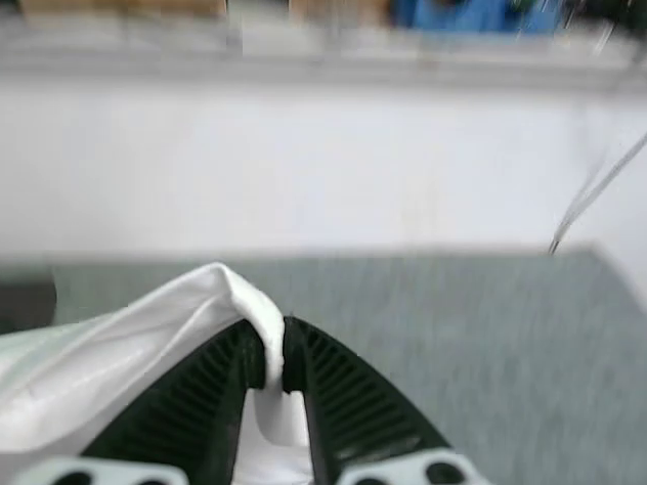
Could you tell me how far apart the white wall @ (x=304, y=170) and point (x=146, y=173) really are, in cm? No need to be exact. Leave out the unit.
18
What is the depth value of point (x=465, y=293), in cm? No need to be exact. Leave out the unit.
52
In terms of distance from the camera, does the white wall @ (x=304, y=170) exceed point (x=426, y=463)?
Yes
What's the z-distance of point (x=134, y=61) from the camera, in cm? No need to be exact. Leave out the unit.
46
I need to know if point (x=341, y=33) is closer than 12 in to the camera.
No
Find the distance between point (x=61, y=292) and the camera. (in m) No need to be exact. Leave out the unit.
0.48
